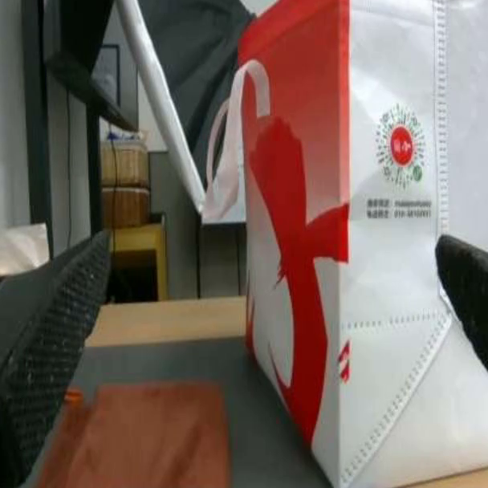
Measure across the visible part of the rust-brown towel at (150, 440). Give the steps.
True size ≈ 15.4 cm
Edge pixels: (47, 455), (226, 430)
Size in pixels = sqrt((226 - 47)^2 + (455 - 430)^2) = 181 px
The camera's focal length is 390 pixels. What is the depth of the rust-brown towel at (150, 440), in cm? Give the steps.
Distance = focal length * true size / size in pixels = 390 * 15.4 / 181 = 33.2 cm
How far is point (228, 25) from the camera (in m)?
1.149
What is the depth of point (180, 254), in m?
2.898
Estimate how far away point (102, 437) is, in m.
0.324
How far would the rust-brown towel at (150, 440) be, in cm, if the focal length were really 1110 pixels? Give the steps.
Distance = focal length * true size / size in pixels = 1110 * 15.4 / 181 = 94.4 cm
